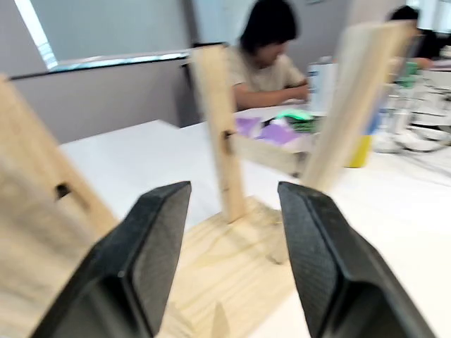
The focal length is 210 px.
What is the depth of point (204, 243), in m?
0.298
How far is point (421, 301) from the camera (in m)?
0.213
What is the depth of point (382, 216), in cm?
32.2
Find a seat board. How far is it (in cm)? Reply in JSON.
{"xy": [225, 267], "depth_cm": 25.8}
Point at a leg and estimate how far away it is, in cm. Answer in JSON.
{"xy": [218, 133], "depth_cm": 23.5}
